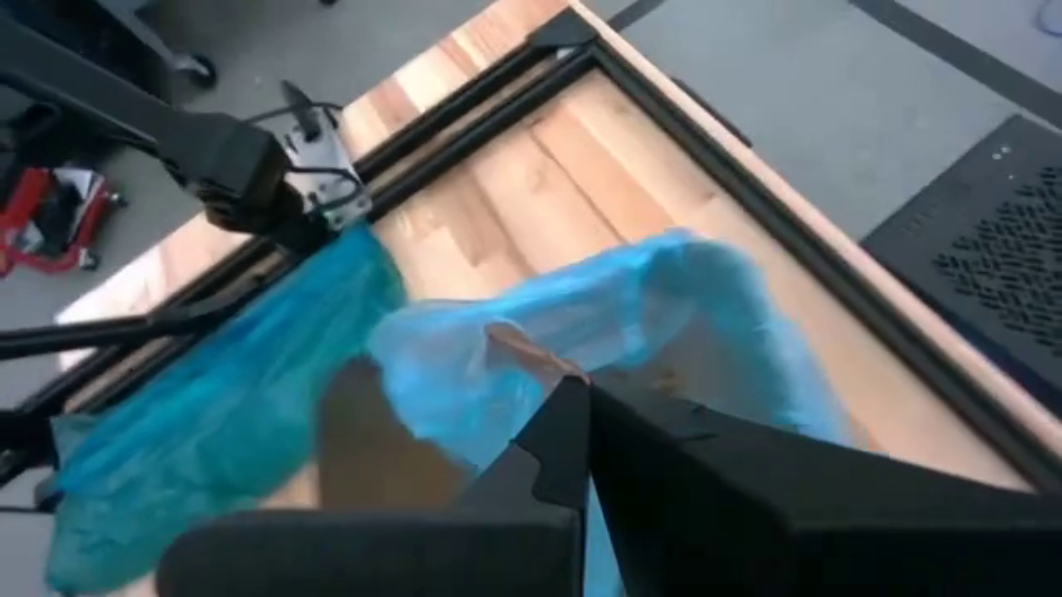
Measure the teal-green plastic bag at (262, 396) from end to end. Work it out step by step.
True size: about 40.9 cm
Endpoints: (48, 561), (402, 290)
Size in the image = sqrt((402 - 48)^2 + (561 - 290)^2) = 446 px
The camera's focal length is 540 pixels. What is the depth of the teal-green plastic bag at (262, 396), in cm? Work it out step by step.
Depth = focal length * true size / size in the image = 540 * 40.9 / 446 = 49.5 cm
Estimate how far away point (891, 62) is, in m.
1.31
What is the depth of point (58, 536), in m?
0.50
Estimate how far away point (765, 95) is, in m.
1.38
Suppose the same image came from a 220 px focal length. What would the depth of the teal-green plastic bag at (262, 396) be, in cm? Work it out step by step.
Depth = focal length * true size / size in the image = 220 * 40.9 / 446 = 20.2 cm
